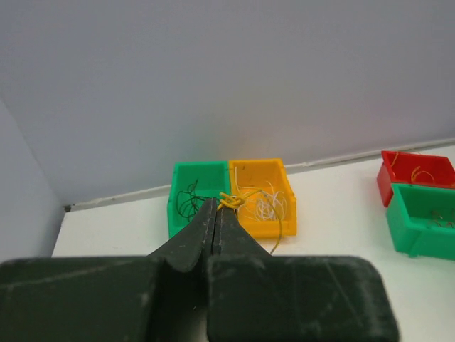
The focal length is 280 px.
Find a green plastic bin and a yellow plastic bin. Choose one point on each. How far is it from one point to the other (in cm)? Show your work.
Green plastic bin: pixel (421, 211), depth: about 56.8 cm
Yellow plastic bin: pixel (252, 174), depth: about 64.2 cm
Difference in the image plane: about 35.2 cm
Depth difference = 64.2 - 56.8 = 7.4 cm
Total distance = sqrt(difference in the image plane^2 + depth difference^2) = sqrt(35.2^2 + 7.4^2) = 36.0 cm
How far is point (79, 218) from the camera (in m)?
0.607
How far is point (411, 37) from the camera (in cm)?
61.7
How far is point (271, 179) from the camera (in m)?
0.641
